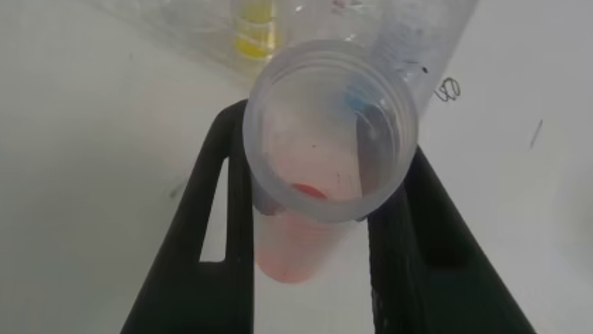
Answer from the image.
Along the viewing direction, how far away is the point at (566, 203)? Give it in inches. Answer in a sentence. I'd estimate 11.7 inches.
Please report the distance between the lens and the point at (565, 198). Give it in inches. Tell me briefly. About 11.7 inches.
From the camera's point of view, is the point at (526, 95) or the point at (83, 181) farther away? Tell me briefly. Farther: the point at (526, 95)
